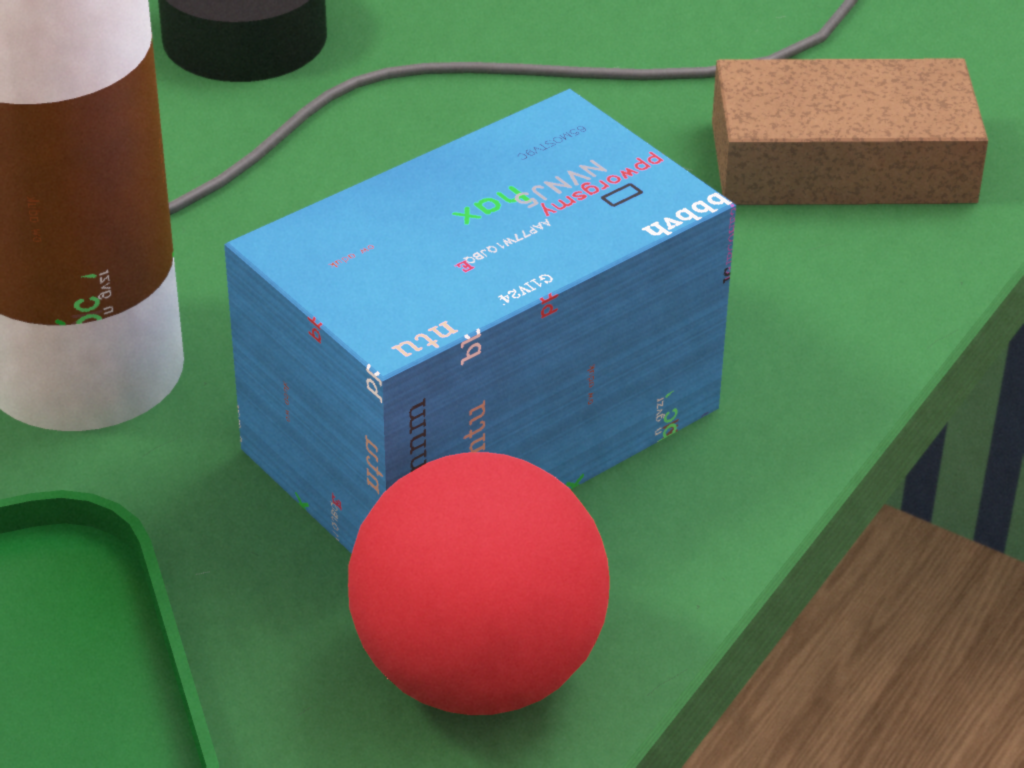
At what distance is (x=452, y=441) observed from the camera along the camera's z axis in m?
0.663

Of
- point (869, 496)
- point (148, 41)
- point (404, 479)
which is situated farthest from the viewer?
point (869, 496)

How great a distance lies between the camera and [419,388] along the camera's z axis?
642mm

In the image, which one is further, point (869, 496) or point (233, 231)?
point (233, 231)

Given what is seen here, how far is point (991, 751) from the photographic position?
1494 millimetres

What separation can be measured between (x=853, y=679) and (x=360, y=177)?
79.9cm

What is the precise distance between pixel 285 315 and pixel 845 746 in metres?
0.906

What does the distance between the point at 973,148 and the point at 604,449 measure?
0.587 feet

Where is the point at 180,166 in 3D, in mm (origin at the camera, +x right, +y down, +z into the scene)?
(-110, -72, 828)

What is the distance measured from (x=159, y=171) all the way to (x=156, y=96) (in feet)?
0.073

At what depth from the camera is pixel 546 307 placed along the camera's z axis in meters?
0.658

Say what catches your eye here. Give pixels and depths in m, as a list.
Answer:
- box (847, 131): 0.801 m

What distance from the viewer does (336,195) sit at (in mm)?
689

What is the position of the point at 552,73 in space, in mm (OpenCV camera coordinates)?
(14, -108, 868)

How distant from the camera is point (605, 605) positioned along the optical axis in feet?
2.063

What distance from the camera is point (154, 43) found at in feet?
2.901

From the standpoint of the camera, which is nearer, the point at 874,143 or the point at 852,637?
the point at 874,143

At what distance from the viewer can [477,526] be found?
23.90 inches
